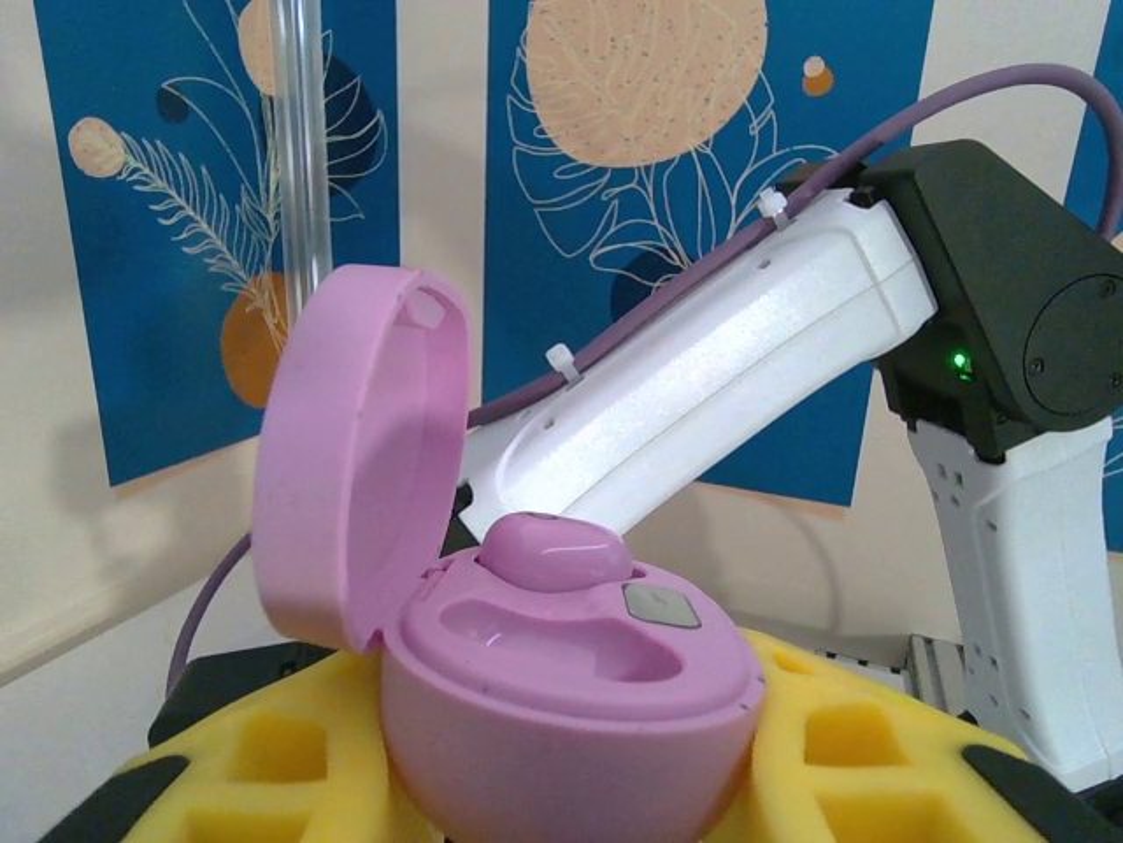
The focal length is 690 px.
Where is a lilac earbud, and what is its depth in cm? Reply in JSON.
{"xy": [536, 552], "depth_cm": 8.0}
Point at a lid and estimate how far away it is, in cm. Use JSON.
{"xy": [321, 513], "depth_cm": 5.6}
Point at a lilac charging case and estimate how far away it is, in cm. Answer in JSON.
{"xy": [567, 706], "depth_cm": 5.5}
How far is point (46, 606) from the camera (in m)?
0.612
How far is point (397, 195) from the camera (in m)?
0.796
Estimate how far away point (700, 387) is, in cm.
23.6
